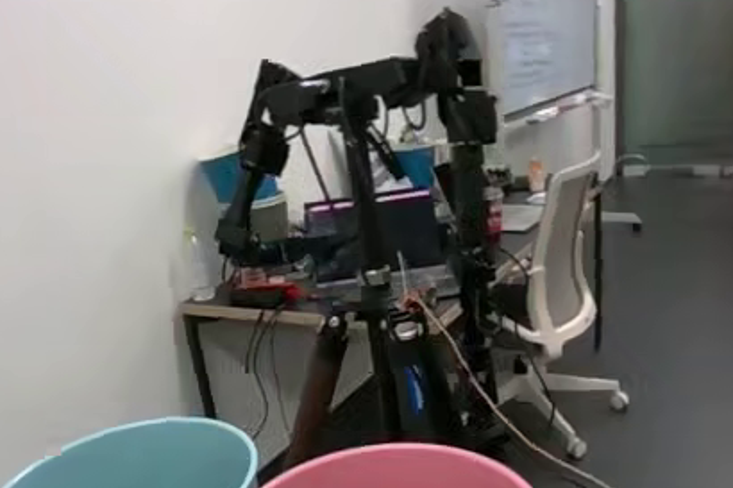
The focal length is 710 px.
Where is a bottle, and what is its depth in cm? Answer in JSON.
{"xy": [199, 283], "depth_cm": 205.2}
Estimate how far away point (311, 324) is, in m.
1.759
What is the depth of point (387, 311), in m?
0.886
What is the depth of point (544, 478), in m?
2.168
